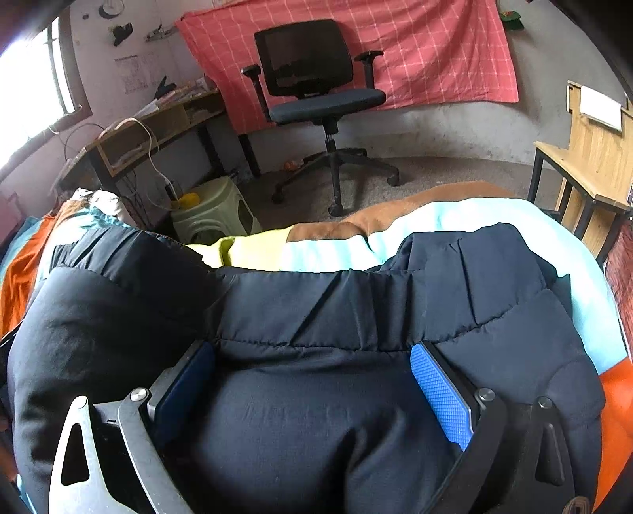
the point at (376,324) range from camera = 0.116 m
measured depth of the point at (262,254) = 0.230 m
the wooden desk near (158,127) distance to camera = 0.693 m
